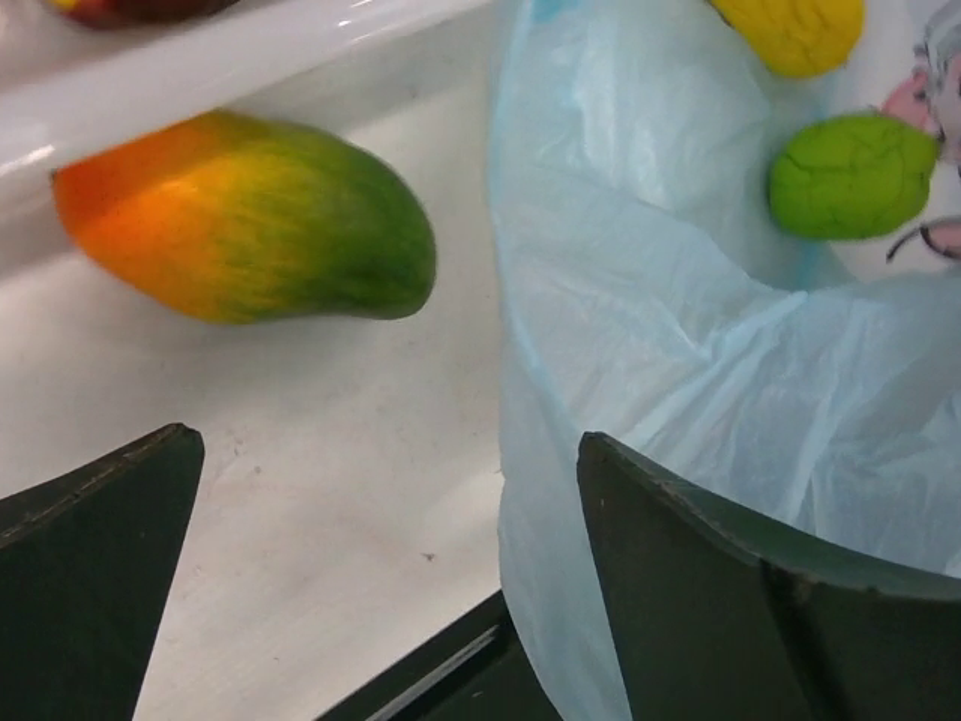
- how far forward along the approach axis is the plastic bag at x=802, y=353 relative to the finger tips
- about 78 mm
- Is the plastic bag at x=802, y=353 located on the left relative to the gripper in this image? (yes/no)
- no
